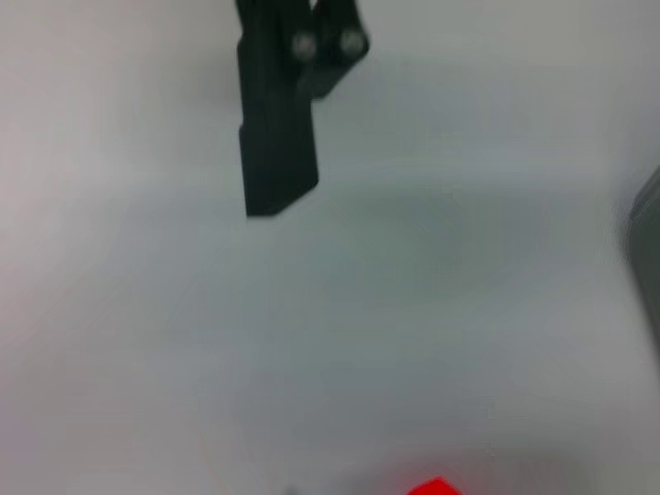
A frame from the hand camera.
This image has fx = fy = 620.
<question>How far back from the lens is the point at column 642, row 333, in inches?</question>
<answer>10.1</answer>
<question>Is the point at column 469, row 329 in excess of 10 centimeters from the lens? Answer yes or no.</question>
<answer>Yes.</answer>
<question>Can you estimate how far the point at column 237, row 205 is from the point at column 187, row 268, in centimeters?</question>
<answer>3.6</answer>
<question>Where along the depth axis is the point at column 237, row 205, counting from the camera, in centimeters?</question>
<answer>26.5</answer>
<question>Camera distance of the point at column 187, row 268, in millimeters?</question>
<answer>248</answer>
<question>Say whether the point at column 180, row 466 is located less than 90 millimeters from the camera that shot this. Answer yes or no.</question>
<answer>No.</answer>
